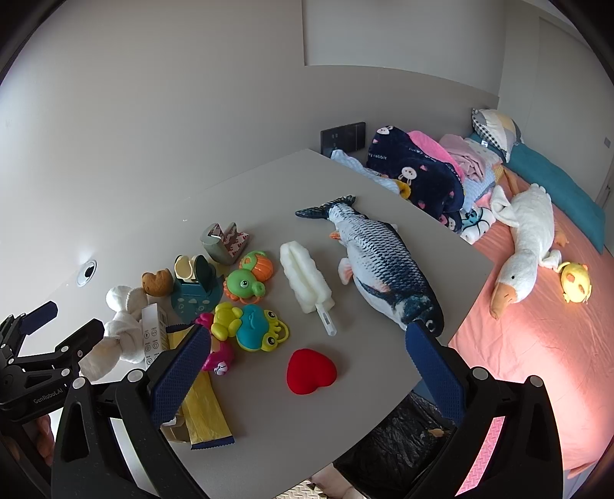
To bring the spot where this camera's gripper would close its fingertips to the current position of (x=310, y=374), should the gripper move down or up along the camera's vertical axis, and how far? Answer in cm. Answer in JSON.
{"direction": "down", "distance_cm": 7.1}

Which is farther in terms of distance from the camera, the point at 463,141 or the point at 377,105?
the point at 463,141

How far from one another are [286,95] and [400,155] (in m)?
0.331

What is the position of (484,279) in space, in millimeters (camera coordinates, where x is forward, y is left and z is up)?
(281, -266, -32)

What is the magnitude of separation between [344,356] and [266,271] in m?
0.135

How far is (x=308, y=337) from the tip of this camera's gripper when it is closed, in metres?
0.127

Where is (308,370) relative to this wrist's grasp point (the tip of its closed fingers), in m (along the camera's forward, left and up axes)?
(0.074, 0.000, -0.069)

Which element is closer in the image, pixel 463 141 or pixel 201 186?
pixel 201 186

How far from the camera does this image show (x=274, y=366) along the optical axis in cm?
22.5

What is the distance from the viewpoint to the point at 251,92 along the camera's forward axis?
1.217 feet

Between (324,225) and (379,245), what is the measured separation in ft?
0.400

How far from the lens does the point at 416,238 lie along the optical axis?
1.101 ft

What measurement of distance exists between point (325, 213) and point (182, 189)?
295 millimetres

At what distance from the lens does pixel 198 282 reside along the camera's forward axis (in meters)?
0.269

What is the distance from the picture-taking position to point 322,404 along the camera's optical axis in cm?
19.8

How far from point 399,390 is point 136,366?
307 millimetres

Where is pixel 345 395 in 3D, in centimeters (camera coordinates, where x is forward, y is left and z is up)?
(20.3, -3.8, -13.6)

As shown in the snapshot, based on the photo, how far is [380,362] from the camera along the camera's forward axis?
0.733ft

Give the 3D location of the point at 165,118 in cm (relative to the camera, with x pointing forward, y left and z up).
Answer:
(30.4, 24.8, 24.5)

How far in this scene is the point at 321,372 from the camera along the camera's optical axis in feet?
0.661

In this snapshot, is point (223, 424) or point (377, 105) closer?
point (223, 424)

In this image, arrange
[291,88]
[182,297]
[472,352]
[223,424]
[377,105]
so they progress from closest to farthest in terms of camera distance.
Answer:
[223,424] < [182,297] < [291,88] < [377,105] < [472,352]

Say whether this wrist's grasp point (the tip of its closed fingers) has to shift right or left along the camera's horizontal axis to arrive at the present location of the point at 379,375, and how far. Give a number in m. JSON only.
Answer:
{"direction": "right", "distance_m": 0.074}

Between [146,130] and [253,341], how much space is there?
38.6cm

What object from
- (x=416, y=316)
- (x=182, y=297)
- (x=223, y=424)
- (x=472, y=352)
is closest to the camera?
(x=223, y=424)

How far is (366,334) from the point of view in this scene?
0.805ft

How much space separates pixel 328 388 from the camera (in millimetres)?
209
